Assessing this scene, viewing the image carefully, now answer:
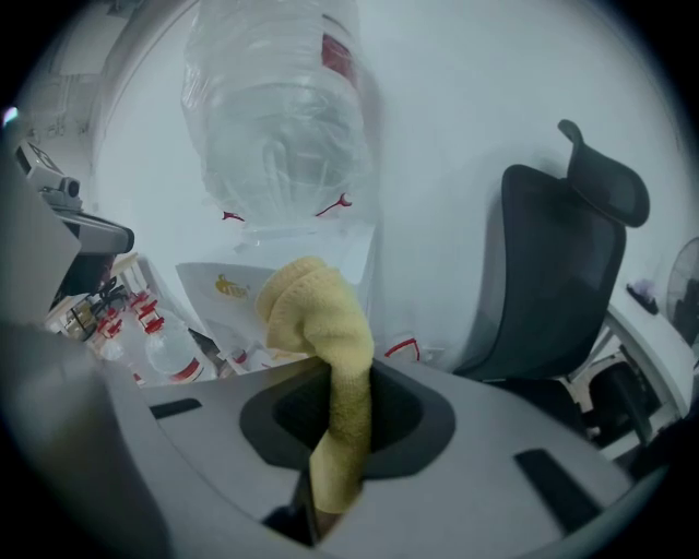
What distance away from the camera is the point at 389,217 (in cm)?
35.3

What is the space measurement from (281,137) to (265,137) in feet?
0.05

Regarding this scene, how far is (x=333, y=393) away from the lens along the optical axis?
81mm

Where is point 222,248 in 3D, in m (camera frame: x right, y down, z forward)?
(-0.170, -0.039, 0.185)

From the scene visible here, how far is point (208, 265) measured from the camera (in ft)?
0.50

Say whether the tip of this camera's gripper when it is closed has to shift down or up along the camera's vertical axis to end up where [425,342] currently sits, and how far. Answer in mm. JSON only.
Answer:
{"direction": "down", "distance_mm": 168}

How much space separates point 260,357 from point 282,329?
0.887ft

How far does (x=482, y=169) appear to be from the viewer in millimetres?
263

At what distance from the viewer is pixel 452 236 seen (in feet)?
1.16

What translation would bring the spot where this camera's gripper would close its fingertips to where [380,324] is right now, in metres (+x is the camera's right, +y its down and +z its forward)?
(0.100, 0.095, 0.396)

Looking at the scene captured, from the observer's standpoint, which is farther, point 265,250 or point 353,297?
point 265,250

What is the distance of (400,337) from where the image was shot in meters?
0.52

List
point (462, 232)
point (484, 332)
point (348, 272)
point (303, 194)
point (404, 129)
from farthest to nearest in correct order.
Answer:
point (484, 332) > point (462, 232) > point (404, 129) > point (303, 194) > point (348, 272)

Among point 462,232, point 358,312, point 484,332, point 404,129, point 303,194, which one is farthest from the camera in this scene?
point 484,332

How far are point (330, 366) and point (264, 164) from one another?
0.19m

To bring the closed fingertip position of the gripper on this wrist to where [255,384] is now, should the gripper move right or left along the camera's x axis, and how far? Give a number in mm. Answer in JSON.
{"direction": "left", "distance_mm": 35}

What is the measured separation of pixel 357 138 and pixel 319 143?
6.1cm

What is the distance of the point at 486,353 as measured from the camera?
30.5 cm

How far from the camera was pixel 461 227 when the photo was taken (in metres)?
0.34

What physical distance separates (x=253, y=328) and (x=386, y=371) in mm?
177

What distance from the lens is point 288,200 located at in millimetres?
181

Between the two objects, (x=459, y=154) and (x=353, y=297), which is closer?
(x=353, y=297)

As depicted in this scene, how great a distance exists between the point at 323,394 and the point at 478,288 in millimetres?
503

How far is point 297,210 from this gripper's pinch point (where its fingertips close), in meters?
0.18

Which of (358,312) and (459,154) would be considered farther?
(459,154)

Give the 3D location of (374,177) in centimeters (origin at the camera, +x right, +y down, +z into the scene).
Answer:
(4.9, -21.2, 31.6)

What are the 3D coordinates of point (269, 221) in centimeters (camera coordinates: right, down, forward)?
(-10.6, -7.4, 19.6)
